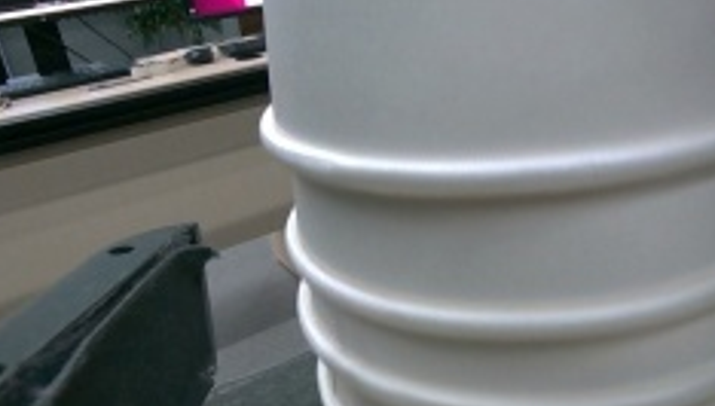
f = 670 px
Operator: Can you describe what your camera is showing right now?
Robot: A white, rounded object with stacked ridges, like nested cups, fills the right side, with a dark gripper-like part at the lower left and a cluttered desk in the background.
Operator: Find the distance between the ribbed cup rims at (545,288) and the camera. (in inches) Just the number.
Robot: 2.5
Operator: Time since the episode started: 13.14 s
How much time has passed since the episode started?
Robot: 13.14 s
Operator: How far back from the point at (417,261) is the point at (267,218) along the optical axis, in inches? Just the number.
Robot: 63.0
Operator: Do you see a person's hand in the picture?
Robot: No, there is no hand in view.
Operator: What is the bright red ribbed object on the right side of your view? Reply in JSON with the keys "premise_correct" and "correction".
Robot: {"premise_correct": false, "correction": "The ribbed object on the right is white, not red; it looks like a stack of cups."}
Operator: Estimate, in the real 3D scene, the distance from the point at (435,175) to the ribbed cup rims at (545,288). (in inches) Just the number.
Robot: 0.6
